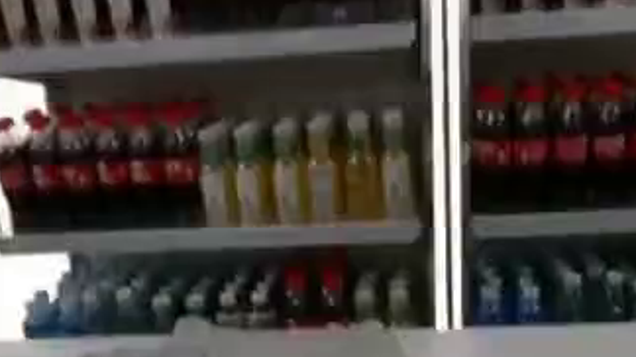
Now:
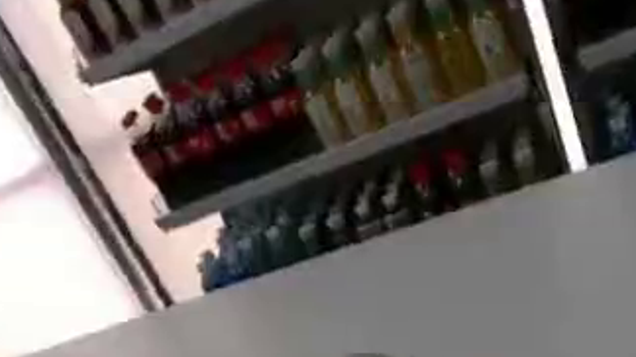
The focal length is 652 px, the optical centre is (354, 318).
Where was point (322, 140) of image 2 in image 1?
[208, 217]
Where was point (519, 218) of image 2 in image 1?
out of view
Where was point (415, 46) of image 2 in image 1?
[327, 160]
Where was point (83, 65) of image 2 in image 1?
out of view
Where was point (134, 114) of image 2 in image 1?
[10, 122]
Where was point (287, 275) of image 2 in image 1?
[144, 346]
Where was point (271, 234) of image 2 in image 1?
[122, 294]
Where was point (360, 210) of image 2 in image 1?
[224, 299]
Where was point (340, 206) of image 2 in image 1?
[204, 288]
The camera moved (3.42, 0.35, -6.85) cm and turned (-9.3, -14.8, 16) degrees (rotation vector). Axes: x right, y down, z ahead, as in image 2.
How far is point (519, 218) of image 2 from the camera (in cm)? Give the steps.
In image 1: out of view, so can't triangulate
Depth by eye: about 52.9 cm
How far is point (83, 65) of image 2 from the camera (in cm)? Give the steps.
In image 1: out of view, so can't triangulate
Depth by eye: about 144.1 cm
